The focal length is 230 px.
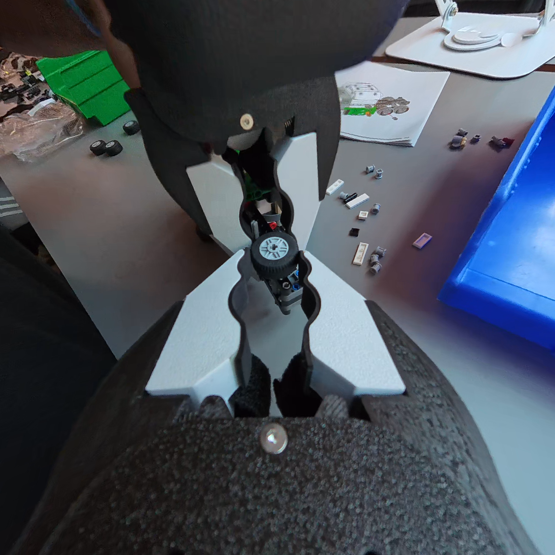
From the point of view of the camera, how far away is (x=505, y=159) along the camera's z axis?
24.2cm

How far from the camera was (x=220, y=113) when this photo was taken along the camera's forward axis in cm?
10.1

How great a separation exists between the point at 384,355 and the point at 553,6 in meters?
0.538

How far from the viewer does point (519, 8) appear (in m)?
0.810

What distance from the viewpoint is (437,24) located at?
0.413 meters

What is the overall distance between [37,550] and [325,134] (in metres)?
0.160

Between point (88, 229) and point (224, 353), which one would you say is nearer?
point (224, 353)

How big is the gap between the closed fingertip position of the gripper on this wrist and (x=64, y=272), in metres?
0.316

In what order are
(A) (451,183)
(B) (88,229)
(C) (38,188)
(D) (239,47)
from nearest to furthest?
(D) (239,47) < (A) (451,183) < (B) (88,229) < (C) (38,188)

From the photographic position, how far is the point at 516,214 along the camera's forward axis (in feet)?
0.677

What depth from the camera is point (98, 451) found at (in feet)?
0.167

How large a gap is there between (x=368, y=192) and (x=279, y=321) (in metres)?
0.175

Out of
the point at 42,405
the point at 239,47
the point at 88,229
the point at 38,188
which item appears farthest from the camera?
the point at 38,188

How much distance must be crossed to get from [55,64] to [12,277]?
2.277ft

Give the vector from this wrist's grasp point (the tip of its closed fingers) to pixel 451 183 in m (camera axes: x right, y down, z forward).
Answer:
(0.182, -0.083, 0.090)

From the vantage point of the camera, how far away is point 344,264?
0.221m

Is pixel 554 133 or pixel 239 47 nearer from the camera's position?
pixel 239 47

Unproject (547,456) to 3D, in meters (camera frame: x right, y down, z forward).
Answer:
(0.154, 0.102, 0.132)

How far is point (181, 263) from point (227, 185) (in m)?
0.167

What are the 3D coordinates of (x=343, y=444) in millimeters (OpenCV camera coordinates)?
(14, 35, 49)

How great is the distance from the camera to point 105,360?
0.215 metres

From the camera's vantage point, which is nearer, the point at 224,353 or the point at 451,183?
the point at 224,353

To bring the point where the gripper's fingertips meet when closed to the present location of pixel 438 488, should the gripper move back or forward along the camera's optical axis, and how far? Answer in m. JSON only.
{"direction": "back", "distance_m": 0.110}

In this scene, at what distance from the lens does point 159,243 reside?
11.47 inches

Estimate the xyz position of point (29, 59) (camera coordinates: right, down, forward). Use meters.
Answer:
(-1.128, -0.991, 1.061)

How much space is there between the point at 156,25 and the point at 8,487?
0.677 ft

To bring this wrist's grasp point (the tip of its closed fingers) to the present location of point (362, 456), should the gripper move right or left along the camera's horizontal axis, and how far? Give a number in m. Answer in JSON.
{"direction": "right", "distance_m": 0.018}
